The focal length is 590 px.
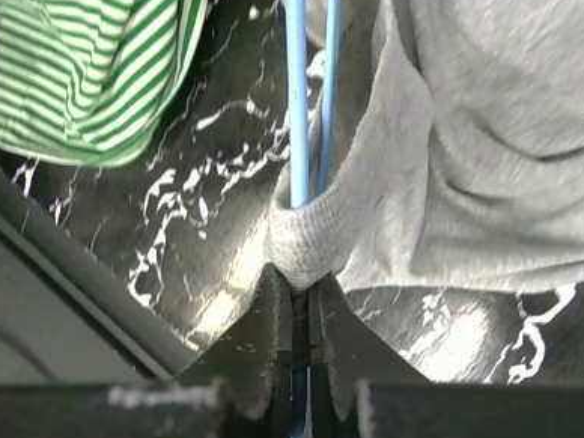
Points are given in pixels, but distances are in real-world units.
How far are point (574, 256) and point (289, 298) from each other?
20.8 cm

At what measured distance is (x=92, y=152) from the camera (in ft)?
1.279

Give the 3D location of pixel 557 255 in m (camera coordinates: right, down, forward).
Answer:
(0.127, 0.017, 0.279)

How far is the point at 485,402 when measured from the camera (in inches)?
1.31

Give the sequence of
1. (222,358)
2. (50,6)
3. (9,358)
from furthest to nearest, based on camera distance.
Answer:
(9,358)
(50,6)
(222,358)

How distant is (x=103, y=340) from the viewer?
40.5cm

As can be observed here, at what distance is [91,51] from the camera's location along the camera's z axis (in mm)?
363

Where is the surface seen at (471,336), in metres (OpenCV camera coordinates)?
(0.098, 0.064, 0.319)

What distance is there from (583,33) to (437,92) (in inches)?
2.52

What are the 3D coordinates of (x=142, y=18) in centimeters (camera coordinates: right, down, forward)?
(-8.7, -11.7, 34.3)

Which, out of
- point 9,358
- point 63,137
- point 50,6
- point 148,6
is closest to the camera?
point 148,6

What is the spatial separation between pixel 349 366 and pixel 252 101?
0.970ft

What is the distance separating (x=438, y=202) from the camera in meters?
0.288

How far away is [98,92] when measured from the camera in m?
0.360

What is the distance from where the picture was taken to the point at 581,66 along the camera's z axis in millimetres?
246

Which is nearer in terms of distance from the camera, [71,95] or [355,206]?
[355,206]

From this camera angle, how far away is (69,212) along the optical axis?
0.415 meters

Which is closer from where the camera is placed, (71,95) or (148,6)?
(148,6)

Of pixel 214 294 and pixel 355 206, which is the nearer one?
pixel 355 206

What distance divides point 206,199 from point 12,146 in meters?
0.141

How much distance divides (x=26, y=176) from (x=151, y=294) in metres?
0.132

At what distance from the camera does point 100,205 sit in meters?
0.406

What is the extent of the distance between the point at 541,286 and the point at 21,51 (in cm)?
36.9
